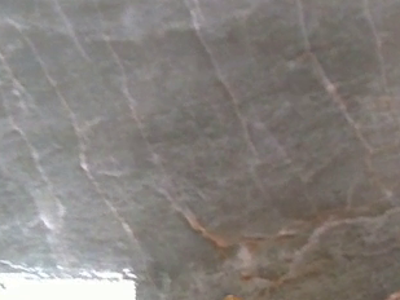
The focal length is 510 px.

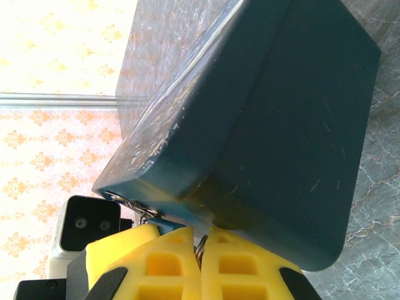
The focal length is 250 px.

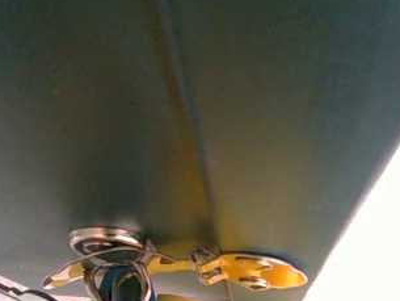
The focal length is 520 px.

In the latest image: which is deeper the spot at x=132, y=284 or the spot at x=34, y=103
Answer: The spot at x=132, y=284.
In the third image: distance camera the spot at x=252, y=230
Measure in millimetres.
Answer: 72mm.
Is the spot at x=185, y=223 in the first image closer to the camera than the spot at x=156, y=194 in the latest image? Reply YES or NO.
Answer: NO.
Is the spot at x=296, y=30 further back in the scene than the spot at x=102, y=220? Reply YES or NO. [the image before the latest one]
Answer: NO.
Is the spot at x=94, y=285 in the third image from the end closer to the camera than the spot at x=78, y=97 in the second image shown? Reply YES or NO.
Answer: YES.
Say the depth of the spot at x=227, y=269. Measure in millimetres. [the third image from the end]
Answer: 89mm.
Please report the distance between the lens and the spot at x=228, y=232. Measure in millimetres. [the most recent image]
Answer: 73mm.
